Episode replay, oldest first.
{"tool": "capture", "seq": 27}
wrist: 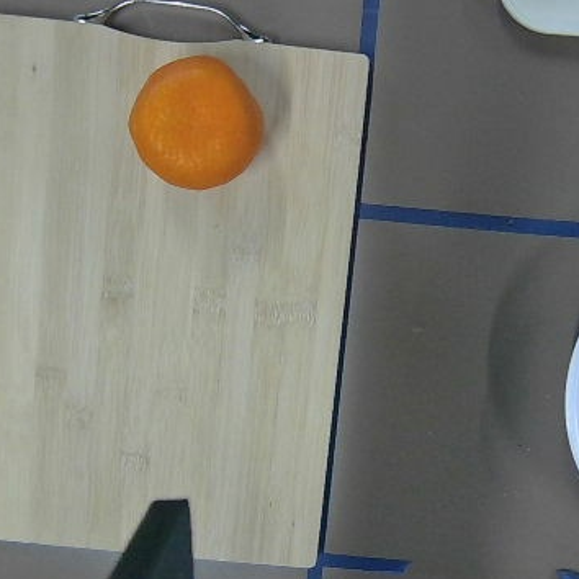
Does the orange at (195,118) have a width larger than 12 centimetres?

no

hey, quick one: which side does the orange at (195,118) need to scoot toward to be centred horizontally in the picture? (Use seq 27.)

right

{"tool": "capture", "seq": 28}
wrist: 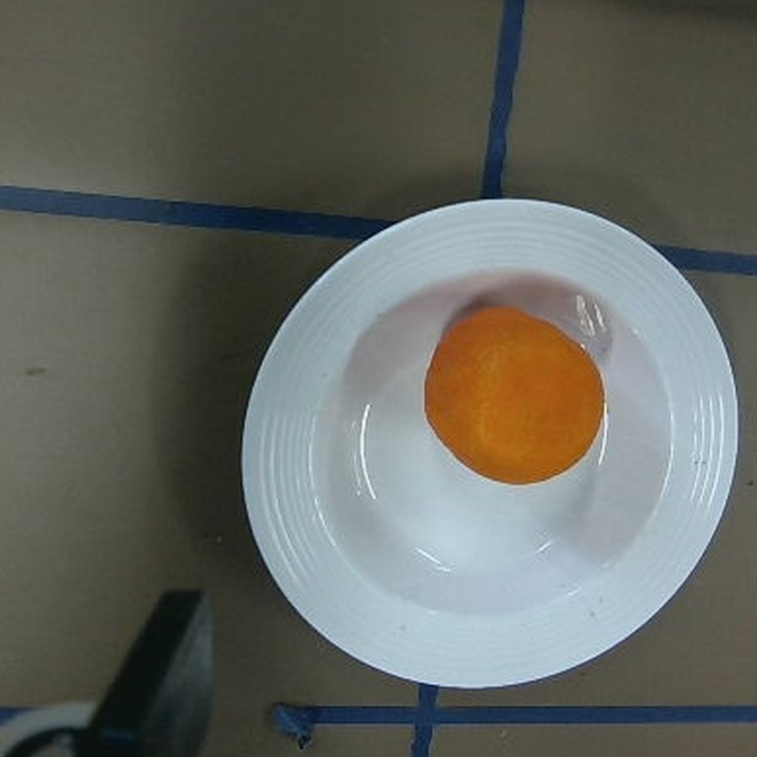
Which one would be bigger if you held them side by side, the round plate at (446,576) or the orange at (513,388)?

the round plate

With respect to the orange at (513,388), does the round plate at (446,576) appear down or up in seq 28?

down

